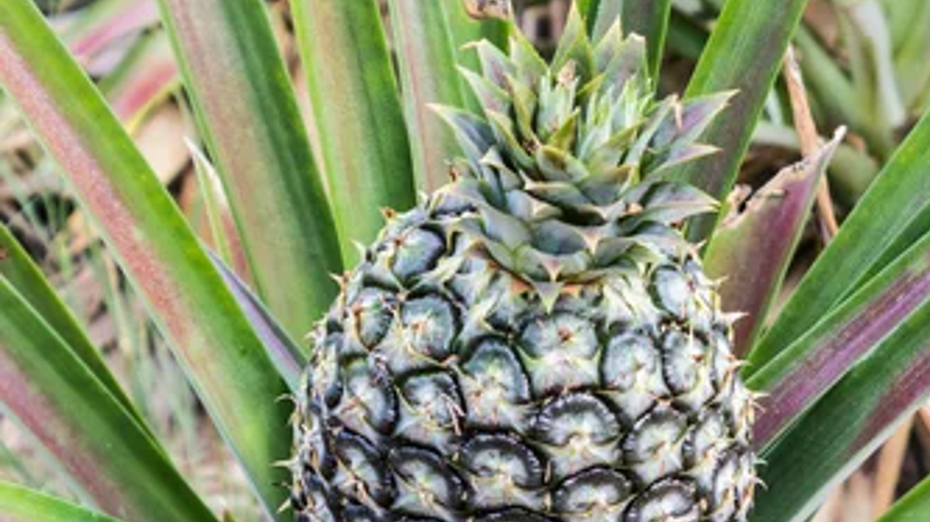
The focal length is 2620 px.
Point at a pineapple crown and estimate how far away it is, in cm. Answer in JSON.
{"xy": [576, 157], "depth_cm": 74.0}
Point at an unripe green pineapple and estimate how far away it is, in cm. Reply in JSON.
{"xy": [529, 411], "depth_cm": 73.1}
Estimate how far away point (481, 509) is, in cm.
74.2
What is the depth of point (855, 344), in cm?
84.5
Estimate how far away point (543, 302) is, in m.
0.732
